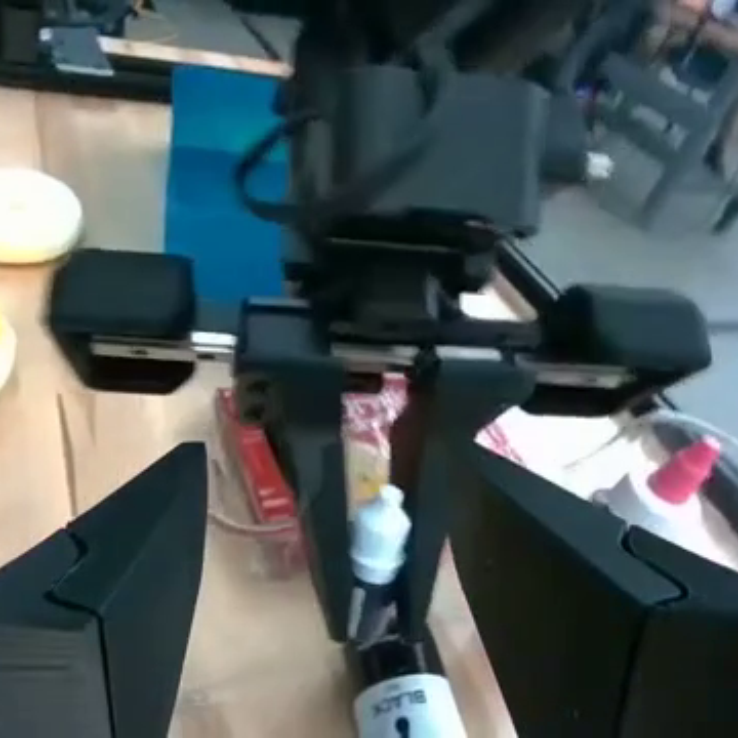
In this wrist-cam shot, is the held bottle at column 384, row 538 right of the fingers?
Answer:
Yes.
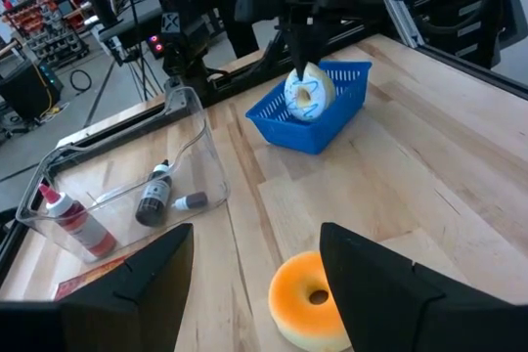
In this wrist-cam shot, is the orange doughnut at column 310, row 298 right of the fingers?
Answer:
Yes.
